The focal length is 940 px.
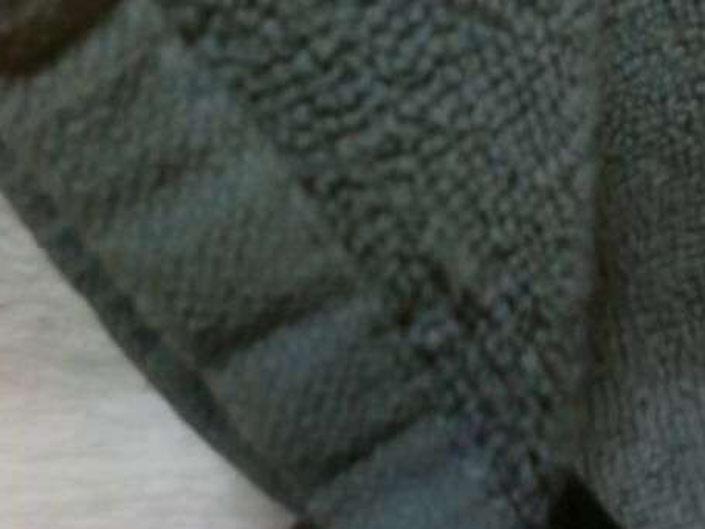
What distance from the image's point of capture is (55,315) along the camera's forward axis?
12.6 cm

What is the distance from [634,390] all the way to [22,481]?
0.088m

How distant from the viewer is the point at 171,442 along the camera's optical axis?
0.441 feet

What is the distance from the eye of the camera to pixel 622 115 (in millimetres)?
116

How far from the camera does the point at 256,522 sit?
140 mm

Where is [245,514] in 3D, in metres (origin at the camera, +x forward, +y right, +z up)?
(0.139, -0.015, -0.036)

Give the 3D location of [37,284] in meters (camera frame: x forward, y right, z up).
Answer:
(0.124, -0.040, -0.003)

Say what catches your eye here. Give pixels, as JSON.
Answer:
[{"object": "towel", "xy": [400, 162]}]

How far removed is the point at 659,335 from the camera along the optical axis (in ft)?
0.427

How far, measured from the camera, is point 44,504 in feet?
0.457

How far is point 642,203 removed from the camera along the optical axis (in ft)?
0.399

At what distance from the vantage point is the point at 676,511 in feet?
0.451
